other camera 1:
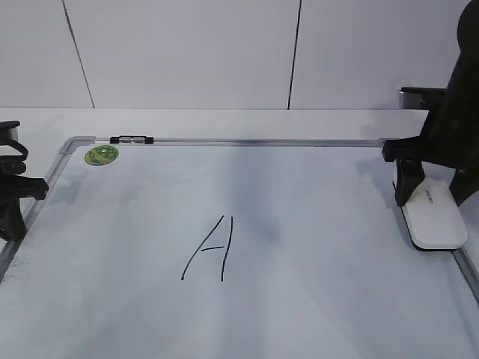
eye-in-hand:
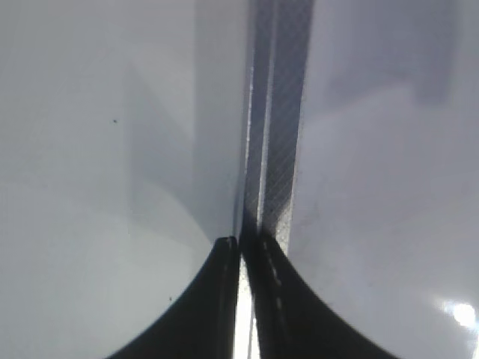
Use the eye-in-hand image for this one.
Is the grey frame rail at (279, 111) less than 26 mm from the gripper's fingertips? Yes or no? no
